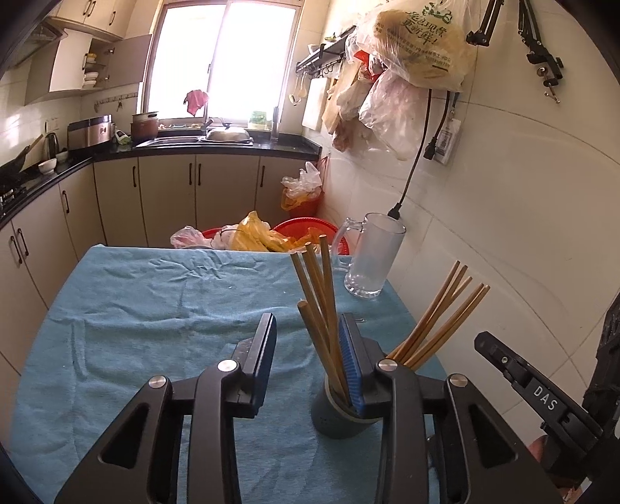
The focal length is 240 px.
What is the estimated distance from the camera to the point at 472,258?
0.406 metres

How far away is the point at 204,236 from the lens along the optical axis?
84.3cm

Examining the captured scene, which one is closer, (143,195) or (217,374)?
(217,374)

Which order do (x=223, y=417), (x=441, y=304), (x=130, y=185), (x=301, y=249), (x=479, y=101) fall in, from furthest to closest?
(x=130, y=185) → (x=301, y=249) → (x=479, y=101) → (x=441, y=304) → (x=223, y=417)

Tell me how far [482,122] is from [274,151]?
1.097m

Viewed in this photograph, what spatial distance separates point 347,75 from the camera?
2.516 ft

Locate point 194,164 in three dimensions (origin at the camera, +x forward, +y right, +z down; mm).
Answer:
(1151, -634, -524)

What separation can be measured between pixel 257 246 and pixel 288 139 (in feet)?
3.877

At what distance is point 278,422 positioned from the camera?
0.231 m

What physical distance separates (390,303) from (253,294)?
0.268 meters

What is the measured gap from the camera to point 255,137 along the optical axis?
61.13 inches

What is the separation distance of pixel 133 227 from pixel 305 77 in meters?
1.541

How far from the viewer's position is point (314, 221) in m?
0.913

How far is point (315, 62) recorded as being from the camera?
3.358ft

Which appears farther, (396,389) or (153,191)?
(153,191)

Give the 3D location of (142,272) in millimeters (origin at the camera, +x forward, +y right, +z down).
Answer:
(377, -317, 27)

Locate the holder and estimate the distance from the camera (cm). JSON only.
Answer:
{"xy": [336, 415], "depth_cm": 18.8}

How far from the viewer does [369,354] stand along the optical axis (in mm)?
90
